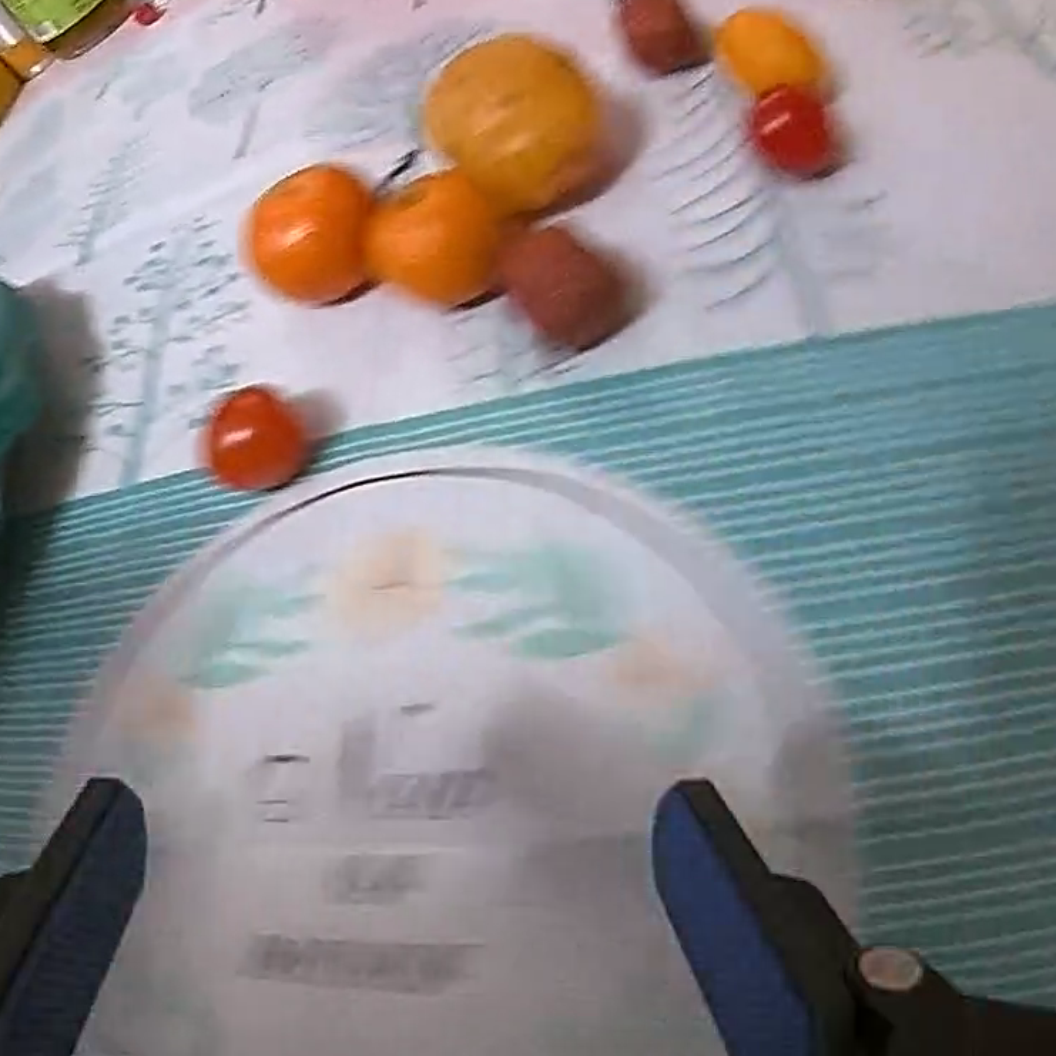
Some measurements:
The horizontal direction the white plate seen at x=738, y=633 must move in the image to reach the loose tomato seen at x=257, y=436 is left.
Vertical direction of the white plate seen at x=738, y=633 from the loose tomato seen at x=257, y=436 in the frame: down
